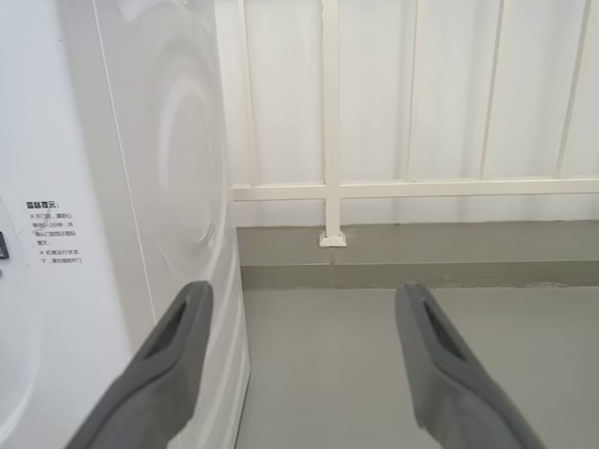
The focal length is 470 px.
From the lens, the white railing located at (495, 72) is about 121.7 centimeters away.
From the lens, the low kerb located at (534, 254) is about 125.5 centimeters away.
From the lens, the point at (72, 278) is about 33.5 centimeters away.
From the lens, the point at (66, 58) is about 28.9 centimeters away.
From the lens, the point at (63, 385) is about 36.9 centimeters away.
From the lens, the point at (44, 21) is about 27.9 centimeters away.
